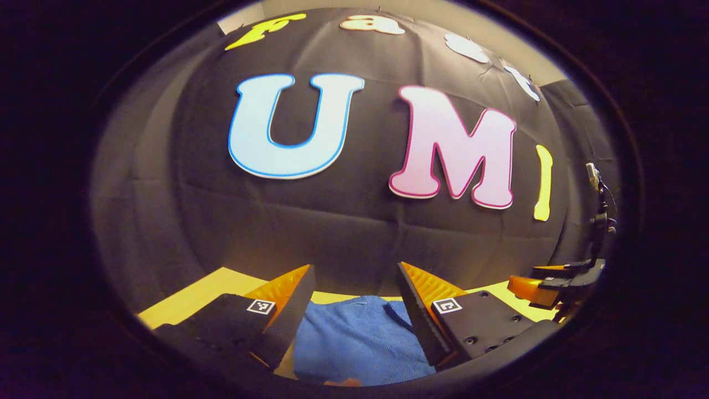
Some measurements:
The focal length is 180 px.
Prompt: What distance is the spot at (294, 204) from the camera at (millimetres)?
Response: Somewhere near 382 millimetres.

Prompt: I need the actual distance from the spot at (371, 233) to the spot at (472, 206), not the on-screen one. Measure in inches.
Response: About 9.8 inches apart.

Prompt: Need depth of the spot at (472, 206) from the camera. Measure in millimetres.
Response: I'd estimate 349 millimetres.

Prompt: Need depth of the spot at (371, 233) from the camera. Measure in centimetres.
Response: Depth: 37.9 centimetres.

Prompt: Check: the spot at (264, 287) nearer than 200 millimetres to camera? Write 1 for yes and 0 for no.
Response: 1

